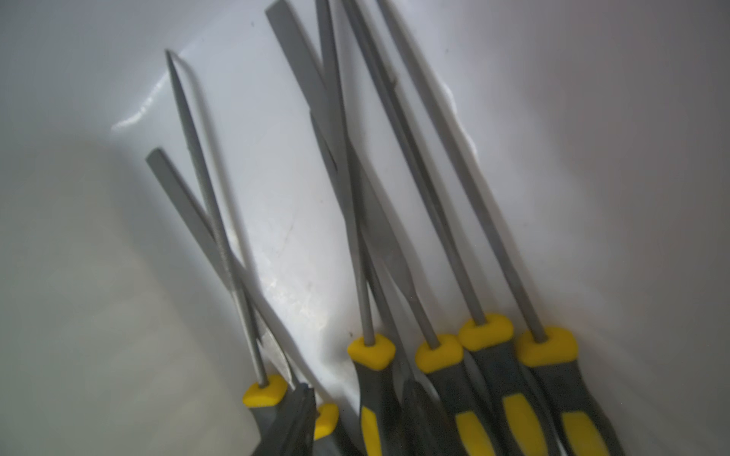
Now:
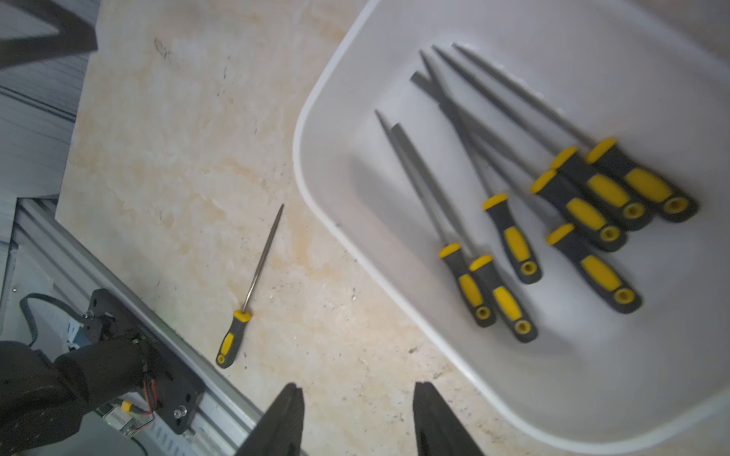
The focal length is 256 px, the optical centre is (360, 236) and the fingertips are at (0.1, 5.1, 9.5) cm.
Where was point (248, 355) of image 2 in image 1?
out of view
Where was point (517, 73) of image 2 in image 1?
[470, 126]
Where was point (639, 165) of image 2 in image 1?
[591, 402]
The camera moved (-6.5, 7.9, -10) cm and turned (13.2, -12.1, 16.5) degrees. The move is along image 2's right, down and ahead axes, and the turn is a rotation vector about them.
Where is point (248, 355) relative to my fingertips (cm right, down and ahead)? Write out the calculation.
In image 1: out of view, so can't triangulate
Depth by eye ≈ 27.5 cm
Right of the camera ≈ -12.0 cm
Down from the camera ≈ 12.0 cm
From the fingertips = (right, down, depth) - fingertips = (-12.0, 12.0, 27.5) - (0.1, 5.1, 9.5) = (-12.1, 6.9, 18.0) cm
Between the fingers? no
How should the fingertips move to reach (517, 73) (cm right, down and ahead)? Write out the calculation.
In image 1: (470, 126)
Lens distortion: small, but non-square pixels can throw off triangulation
Depth by eye ≈ 17.6 cm
Right of the camera ≈ 10.8 cm
Down from the camera ≈ -10.5 cm
From the fingertips = (right, down, depth) - fingertips = (10.8, -10.5, 17.6) - (0.1, 5.1, 9.5) = (10.7, -15.6, 8.1) cm
Between the fingers? no
